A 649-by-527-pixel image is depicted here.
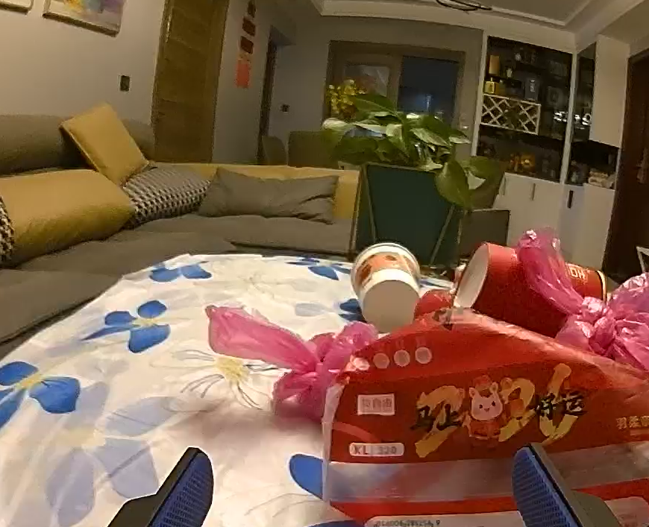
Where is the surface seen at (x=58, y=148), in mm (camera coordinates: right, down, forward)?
(-1089, -511, 1606)

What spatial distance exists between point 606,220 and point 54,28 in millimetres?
4673

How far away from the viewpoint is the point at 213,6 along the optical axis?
3.22 m

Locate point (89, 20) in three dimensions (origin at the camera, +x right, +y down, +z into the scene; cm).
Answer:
(-120.3, -128.6, 185.9)

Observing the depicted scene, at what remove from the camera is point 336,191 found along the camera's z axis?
225.4cm

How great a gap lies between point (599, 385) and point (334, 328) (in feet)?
0.83

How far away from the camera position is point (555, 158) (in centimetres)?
450.0

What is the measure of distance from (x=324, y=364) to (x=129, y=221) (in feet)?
5.56

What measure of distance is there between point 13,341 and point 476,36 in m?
5.17

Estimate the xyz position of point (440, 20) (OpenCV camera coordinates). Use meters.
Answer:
(1.191, -2.740, 4.415)

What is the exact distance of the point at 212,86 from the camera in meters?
3.39

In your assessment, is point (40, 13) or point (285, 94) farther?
point (285, 94)

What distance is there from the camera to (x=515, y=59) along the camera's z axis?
174.01 inches

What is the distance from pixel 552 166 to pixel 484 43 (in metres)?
1.57

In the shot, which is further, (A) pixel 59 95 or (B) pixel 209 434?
(A) pixel 59 95

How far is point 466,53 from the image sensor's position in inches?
179.73

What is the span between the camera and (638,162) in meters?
3.39

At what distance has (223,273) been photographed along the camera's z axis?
19.89 inches

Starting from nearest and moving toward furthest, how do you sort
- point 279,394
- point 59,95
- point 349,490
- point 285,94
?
point 349,490 < point 279,394 < point 59,95 < point 285,94

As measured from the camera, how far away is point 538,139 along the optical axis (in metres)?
4.52

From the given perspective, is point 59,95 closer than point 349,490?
No

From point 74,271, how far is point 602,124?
4.54 meters

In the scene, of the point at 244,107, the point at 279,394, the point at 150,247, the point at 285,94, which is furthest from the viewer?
the point at 285,94
